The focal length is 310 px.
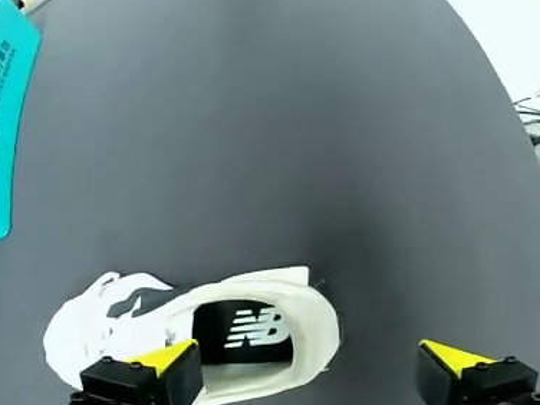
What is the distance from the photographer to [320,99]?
30.3 cm

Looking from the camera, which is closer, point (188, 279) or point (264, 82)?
point (188, 279)

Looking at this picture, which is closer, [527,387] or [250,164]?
[527,387]

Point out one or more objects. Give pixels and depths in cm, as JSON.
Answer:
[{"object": "dark insole", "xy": [244, 336], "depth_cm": 22.2}]

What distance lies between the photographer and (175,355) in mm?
90

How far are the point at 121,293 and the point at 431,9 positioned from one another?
518 millimetres

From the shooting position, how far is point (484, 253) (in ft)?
0.81

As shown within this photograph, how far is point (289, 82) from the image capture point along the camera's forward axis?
0.31 m

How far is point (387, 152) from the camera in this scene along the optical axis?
0.28 m

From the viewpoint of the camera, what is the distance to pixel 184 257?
277mm

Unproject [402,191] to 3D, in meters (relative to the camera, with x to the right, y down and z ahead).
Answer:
(0.127, -0.012, 0.272)

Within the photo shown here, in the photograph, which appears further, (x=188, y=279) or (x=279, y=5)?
(x=279, y=5)

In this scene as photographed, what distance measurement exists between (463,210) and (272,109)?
0.22 meters

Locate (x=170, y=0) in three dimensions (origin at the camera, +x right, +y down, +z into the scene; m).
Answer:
(-0.163, -0.311, 0.374)

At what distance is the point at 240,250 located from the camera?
273mm

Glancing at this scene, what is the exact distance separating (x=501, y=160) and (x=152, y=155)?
387 mm

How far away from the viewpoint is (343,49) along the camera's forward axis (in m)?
0.32

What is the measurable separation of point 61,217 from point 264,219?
25.1 cm
